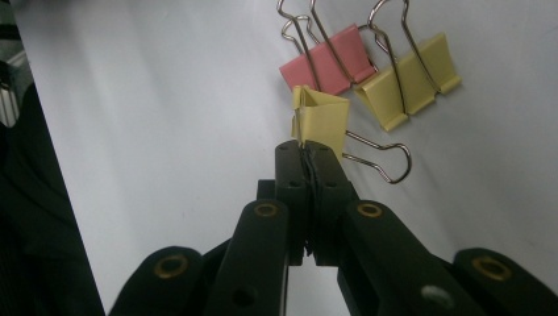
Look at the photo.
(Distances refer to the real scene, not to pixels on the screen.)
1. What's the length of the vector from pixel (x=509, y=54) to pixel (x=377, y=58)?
6.0cm
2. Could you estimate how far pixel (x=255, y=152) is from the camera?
15.9cm
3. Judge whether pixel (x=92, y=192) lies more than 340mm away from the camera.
no
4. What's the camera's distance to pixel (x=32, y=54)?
21.0cm
